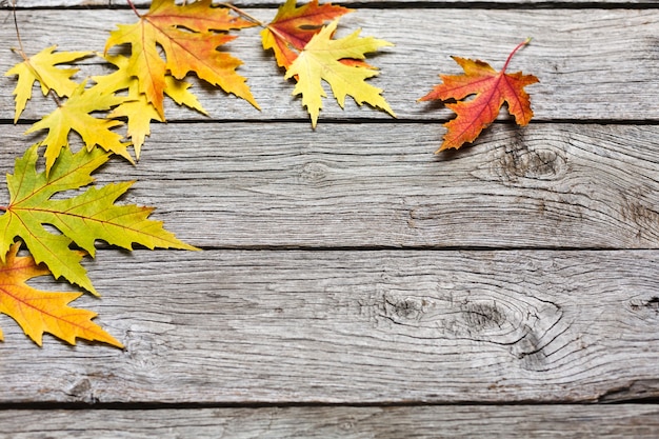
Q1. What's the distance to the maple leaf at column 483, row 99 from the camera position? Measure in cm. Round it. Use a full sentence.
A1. Seen from the camera, the maple leaf at column 483, row 99 lies at a depth of 74cm.

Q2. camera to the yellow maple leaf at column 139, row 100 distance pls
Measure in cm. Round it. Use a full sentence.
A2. Measured from the camera, the yellow maple leaf at column 139, row 100 is 75cm away.

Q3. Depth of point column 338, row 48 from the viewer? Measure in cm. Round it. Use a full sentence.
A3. The distance between the lens and point column 338, row 48 is 77cm.

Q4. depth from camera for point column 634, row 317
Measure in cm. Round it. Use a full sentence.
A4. Point column 634, row 317 has a depth from the camera of 68cm.

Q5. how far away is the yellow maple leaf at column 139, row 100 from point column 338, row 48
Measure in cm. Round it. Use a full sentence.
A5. Taking depth into account, point column 338, row 48 and the yellow maple leaf at column 139, row 100 are 17cm apart.

